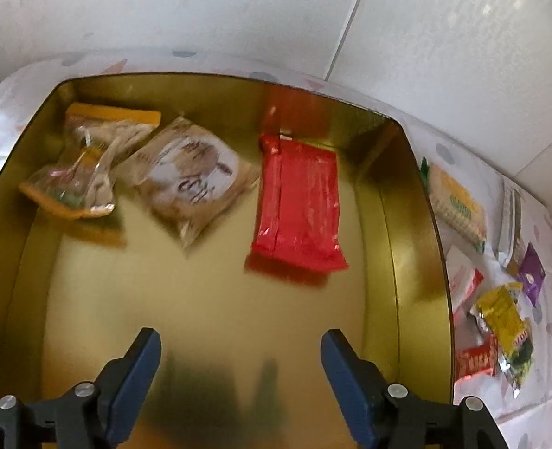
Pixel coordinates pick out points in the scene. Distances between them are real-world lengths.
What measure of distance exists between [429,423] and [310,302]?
11.9cm

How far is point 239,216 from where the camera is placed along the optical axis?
192 millimetres

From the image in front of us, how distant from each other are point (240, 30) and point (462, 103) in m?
0.29

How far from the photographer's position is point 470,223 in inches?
9.20

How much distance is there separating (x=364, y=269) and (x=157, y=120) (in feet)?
0.61

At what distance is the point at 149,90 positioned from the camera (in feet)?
0.60

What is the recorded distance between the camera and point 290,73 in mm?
293

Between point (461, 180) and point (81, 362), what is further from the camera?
point (461, 180)

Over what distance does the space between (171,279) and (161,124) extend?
4.97 inches

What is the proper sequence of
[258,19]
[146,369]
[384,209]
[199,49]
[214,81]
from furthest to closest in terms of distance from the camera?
[199,49] > [258,19] > [384,209] > [214,81] > [146,369]

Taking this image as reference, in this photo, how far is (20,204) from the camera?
13.4 centimetres

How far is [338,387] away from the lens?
0.291 ft

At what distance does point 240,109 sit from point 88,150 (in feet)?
0.38

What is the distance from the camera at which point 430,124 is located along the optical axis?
13.24 inches

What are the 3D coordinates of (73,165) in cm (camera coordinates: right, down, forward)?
(-13.4, -4.5, 15.4)

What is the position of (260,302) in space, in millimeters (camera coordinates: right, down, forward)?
(-9, 47, 169)

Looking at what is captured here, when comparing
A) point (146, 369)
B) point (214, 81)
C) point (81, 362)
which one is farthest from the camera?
point (214, 81)

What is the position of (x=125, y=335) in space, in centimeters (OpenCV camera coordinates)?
(-8.6, 6.3, 13.8)

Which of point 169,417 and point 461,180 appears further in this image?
point 461,180

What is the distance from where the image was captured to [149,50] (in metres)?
0.27

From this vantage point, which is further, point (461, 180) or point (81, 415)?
point (461, 180)

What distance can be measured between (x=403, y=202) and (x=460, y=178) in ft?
0.54

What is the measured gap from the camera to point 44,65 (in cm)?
22.8
